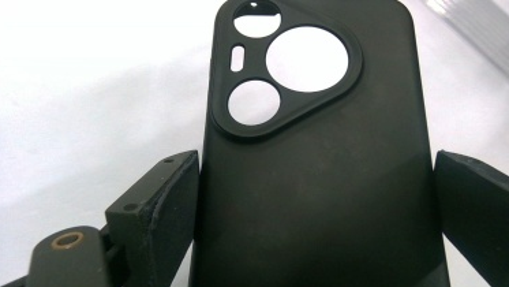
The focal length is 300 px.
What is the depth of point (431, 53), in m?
0.265
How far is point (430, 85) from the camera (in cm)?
24.7
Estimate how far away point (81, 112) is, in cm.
16.2
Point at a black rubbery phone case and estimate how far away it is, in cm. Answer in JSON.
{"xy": [318, 248], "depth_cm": 7.7}
